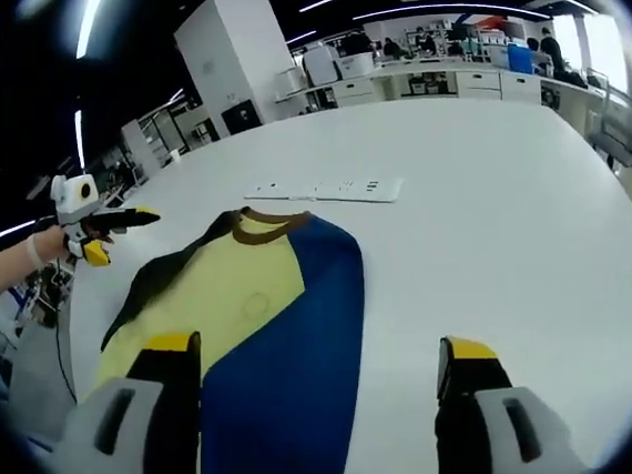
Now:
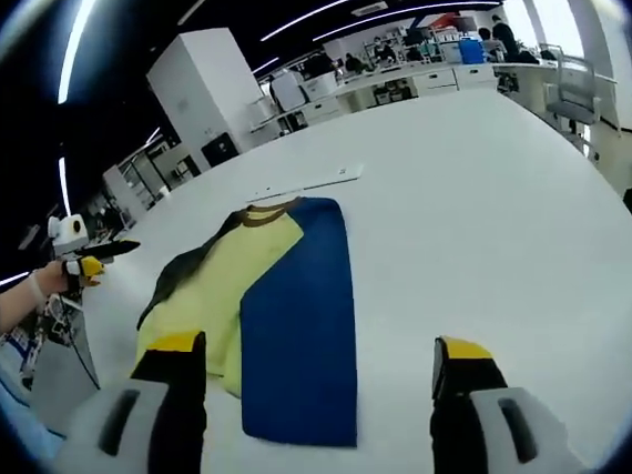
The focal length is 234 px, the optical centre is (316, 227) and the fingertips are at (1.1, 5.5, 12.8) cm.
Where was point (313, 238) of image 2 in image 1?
[317, 285]
